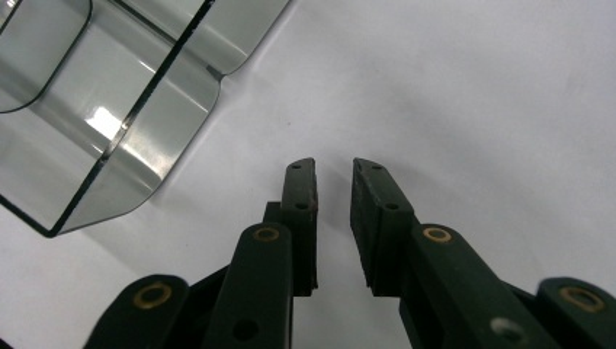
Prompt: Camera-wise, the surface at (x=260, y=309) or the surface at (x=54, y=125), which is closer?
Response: The surface at (x=260, y=309)

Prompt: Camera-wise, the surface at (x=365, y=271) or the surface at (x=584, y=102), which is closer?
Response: The surface at (x=365, y=271)

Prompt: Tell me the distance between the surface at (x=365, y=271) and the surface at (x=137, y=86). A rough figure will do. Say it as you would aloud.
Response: One hundred nine millimetres

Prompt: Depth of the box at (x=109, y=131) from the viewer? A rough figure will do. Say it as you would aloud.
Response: One hundred twenty-five millimetres

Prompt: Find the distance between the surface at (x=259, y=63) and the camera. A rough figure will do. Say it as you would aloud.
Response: One hundred twenty-one millimetres

